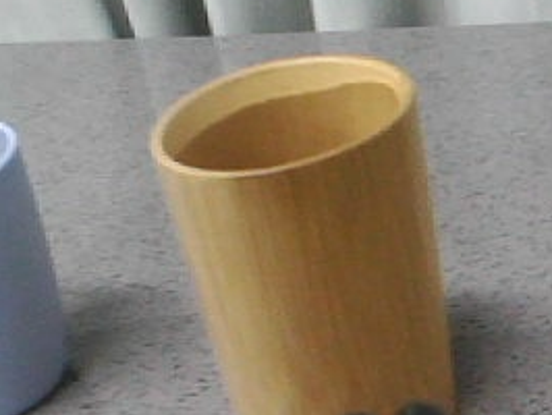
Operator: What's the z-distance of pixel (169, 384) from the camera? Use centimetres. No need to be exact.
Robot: 42
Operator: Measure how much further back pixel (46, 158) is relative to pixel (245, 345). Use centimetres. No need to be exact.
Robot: 31
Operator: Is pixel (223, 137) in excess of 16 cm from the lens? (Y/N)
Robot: Y
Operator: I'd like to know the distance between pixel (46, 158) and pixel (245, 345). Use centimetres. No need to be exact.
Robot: 35
